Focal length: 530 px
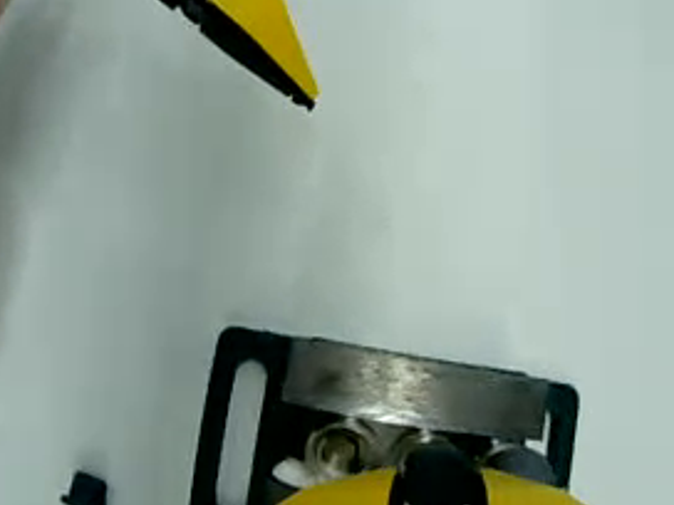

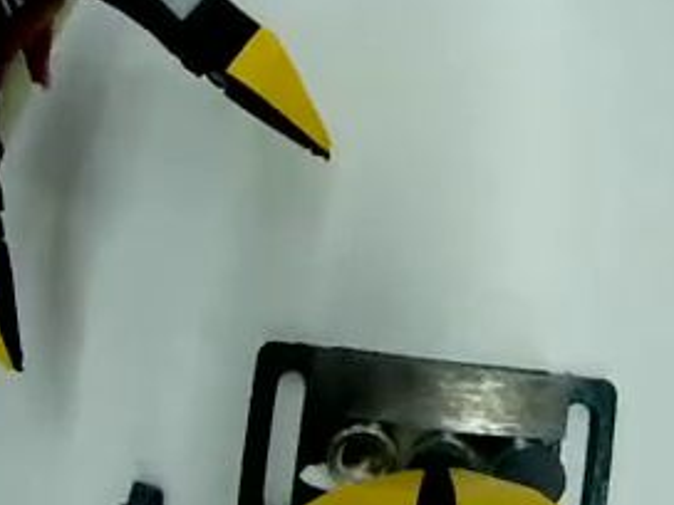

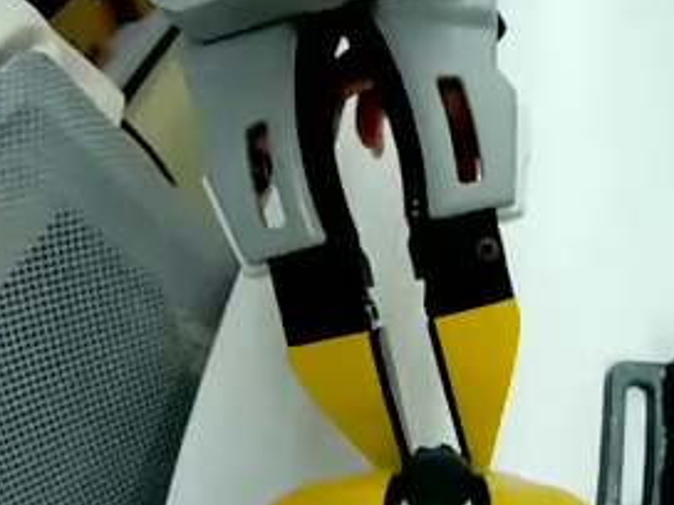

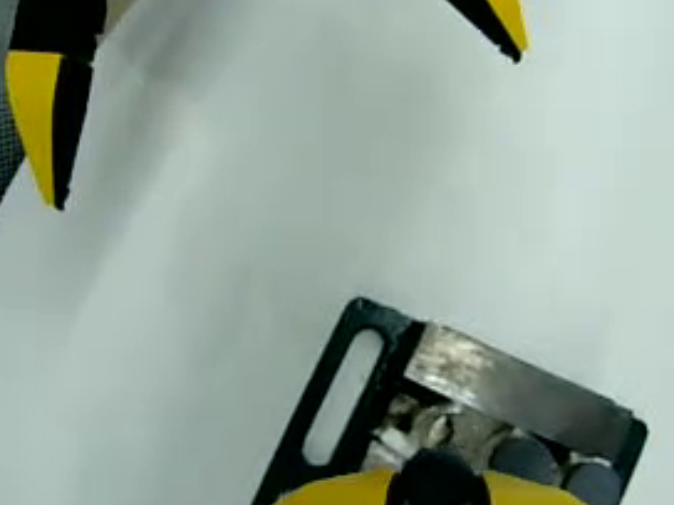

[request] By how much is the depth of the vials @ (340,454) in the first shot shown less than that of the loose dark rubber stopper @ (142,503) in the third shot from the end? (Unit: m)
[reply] 0.046 metres
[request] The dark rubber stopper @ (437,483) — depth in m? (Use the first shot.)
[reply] about 0.119 metres
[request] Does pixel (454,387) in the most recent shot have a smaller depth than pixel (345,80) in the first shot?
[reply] yes
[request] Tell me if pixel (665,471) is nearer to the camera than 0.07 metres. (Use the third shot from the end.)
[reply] no
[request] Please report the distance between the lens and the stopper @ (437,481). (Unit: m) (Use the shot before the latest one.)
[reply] about 0.120 metres
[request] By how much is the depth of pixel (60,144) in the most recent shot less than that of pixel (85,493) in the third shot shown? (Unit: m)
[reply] 0.078 metres
